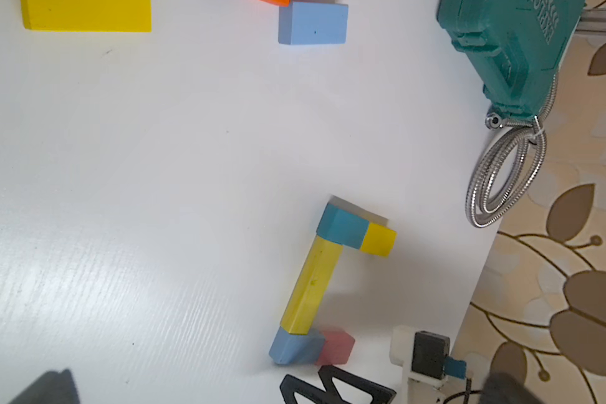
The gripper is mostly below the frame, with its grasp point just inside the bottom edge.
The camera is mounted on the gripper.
To center on the teal block at pixel <342, 225>, the arm must translate right.
Along the camera's viewing axis, the teal block at pixel <342, 225> is 39.6 centimetres out.
